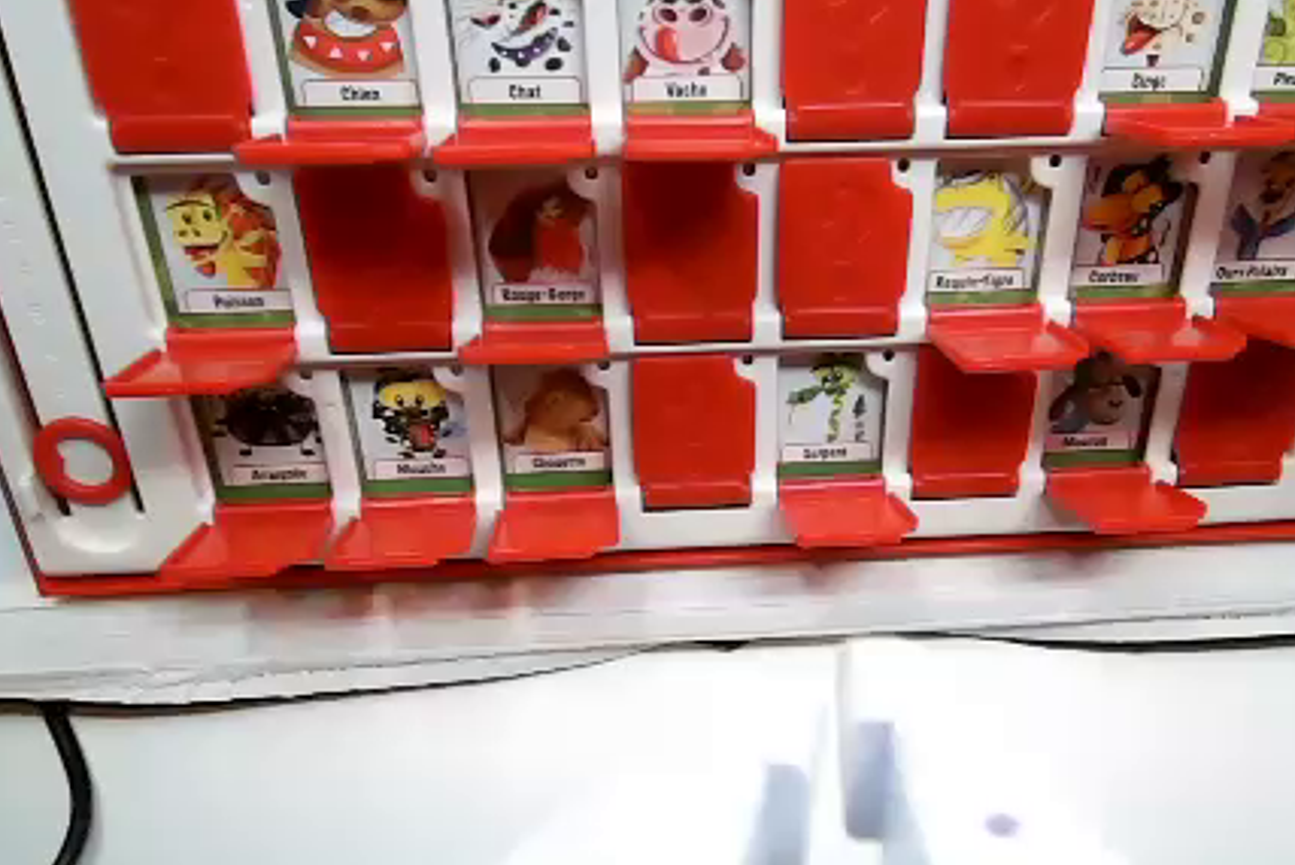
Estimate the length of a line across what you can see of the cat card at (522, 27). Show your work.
Actual size ~ 2.4 cm
Endpoints: (454, 32), (581, 23)
Size in the image = sqrt((581 - 454)**2 + (32 - 23)**2) = 127 px
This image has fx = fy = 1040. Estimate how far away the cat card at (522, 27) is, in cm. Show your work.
Distance = focal length * actual size / size in the image = 1040 * 2.4 / 127 = 19.7 cm
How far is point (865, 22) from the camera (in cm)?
20.1
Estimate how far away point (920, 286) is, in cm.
22.7
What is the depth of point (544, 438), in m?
0.241
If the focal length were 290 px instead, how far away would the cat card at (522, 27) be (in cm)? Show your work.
Distance = focal length * actual size / size in the image = 290 * 2.4 / 127 = 5.5 cm
